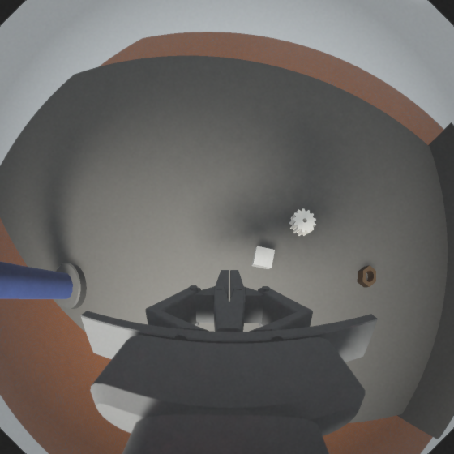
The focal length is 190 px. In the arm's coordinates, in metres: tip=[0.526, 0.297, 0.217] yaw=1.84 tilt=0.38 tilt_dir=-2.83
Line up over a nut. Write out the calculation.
Nut: at (370, 274)
Where the gripper would land: (231, 281)
Gap right in the image ≈ 0.243 m
Gap up in the image ≈ -0.002 m
Image right, in the arm's axes = (cos(yaw), sin(yaw)) = (cos(1.84), sin(1.84)) = (-0.266, 0.964)
Image up, in the arm's axes = (-sin(yaw), cos(yaw)) = (-0.964, -0.266)
Move = gap right · image right + gap up · image up = 0.243 · (-0.266, 0.964) + (-0.002) · (-0.964, -0.266) = (-0.063, 0.235) m
Goal = tip + move = (0.526, 0.297) + (-0.063, 0.235) = (0.463, 0.532) m
Length of the move = √((-0.063)² + 0.235²) = 0.243 m
Lined up before the move (within 0.02 m)? 0.243 ≥ 0.02, so no
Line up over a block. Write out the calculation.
Block: at (263, 258)
Where the gripper would land: (231, 281)
Gap right in the image ≈ 0.044 m
Gap up in the image ≈ 0.032 m
Image right, in the arm's axes = (cos(yaw), sin(yaw)) = (cos(1.84), sin(1.84)) = (-0.266, 0.964)
Image up, in the arm's axes = (-sin(yaw), cos(yaw)) = (-0.964, -0.266)
Move = gap right · image right + gap up · image up = 0.044 · (-0.266, 0.964) + 0.032 · (-0.964, -0.266) = (-0.043, 0.034) m
Goal = tip + move = (0.526, 0.297) + (-0.043, 0.034) = (0.483, 0.331) m
Length of the move = √((-0.043)² + 0.034²) = 0.055 m
Lined up before the move (within 0.02 m)? 0.055 ≥ 0.02, so no
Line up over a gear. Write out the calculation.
Gear: at (301, 225)
Where the gripper would land: (231, 281)
Gap right in the image ≈ 0.108 m
Gap up in the image ≈ 0.081 m
Image right, in the arm's axes = (cos(yaw), sin(yaw)) = (cos(1.84), sin(1.84)) = (-0.266, 0.964)
Image up, in the arm's axes = (-sin(yaw), cos(yaw)) = (-0.964, -0.266)
Move = gap right · image right + gap up · image up = 0.108 · (-0.266, 0.964) + 0.081 · (-0.964, -0.266) = (-0.107, 0.083) m
Goal = tip + move = (0.526, 0.297) + (-0.107, 0.083) = (0.419, 0.380) m
Length of the move = √((-0.107)² + 0.083²) = 0.135 m
Lined up before the move (within 0.02 m)? 0.135 ≥ 0.02, so no
